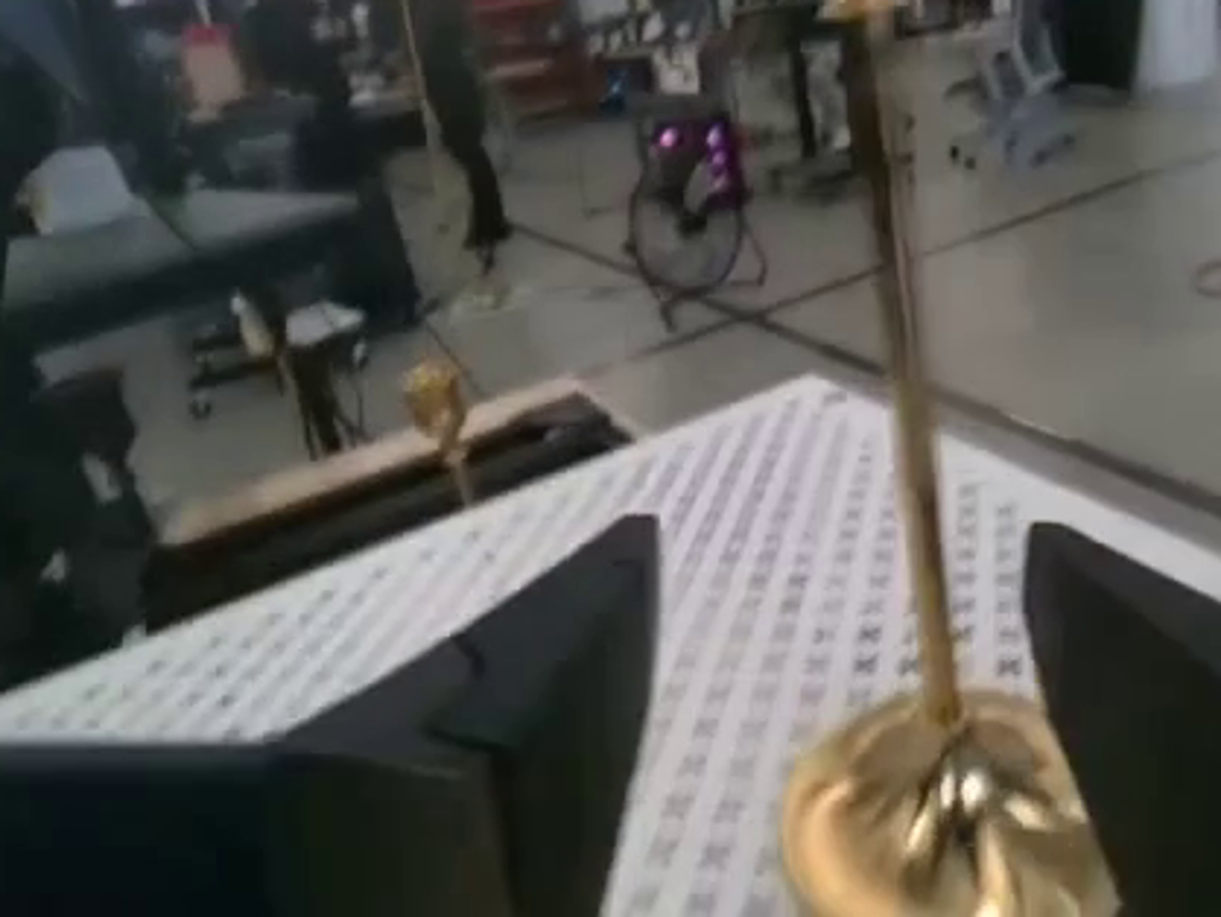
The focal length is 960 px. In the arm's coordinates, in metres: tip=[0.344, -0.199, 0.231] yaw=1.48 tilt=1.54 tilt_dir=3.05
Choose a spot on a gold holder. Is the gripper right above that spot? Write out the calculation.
Gold holder: pixel (933, 830)
Going straight down, the gripper lands: below the picture
Error right in the picture ≈ 0.010 m
Error up in the picture ≈ 0.034 m
Picture right, in the arm's axes = (cos(yaw), sin(yaw)) = (cos(1.48), sin(1.48)) = (0.091, 0.996)
Picture up, in the arm's axes = (-sin(yaw), cos(yaw)) = (-0.996, 0.091)
Move = error right * picture right + error up * picture up = 0.010 * (0.091, 0.996) + 0.034 * (-0.996, 0.091) = (-0.033, 0.013) m
Target = tip + move = (0.344, -0.199) + (-0.033, 0.013) = (0.311, -0.186) m
Distance to move = sqrt((-0.033)^2 + 0.013^2) = 0.035 m
Lined up (within 0.02 m)? 0.035 >= 0.02, so no
